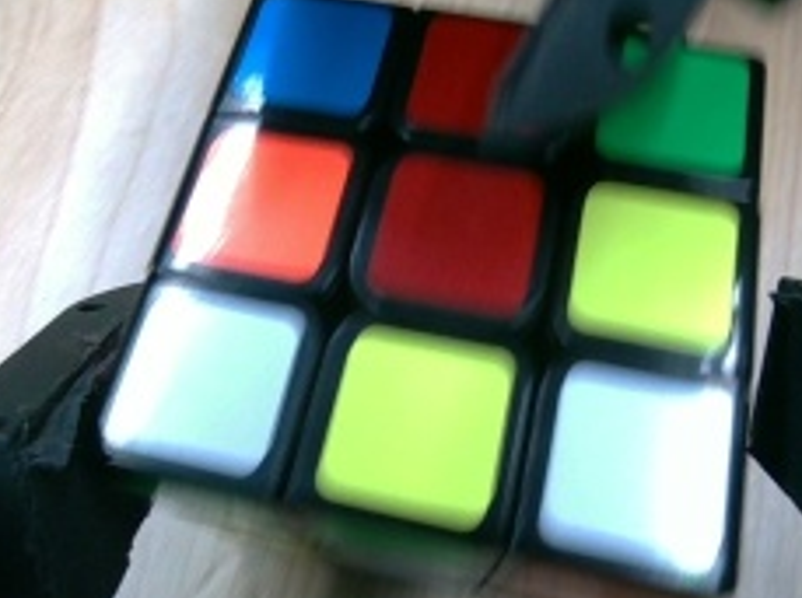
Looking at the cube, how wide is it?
2.0 in

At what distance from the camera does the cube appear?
2.5 in

